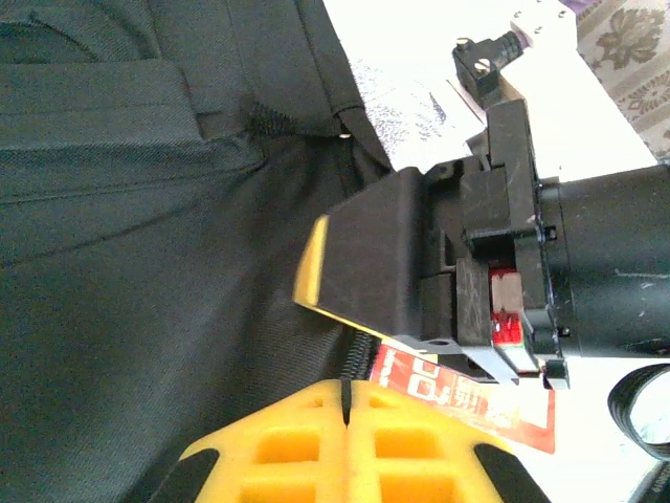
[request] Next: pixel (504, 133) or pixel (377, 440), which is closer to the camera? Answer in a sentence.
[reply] Pixel (377, 440) is nearer the lens.
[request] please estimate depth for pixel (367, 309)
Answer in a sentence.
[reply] It's roughly 12.6 cm from the lens.
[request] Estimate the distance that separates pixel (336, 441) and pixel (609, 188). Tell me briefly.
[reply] 10.3 cm
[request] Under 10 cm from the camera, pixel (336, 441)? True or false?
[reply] True
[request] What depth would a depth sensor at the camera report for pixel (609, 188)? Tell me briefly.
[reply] Roughly 11.4 cm from the viewpoint.
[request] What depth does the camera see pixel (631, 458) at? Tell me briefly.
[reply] 34.7 cm from the camera.
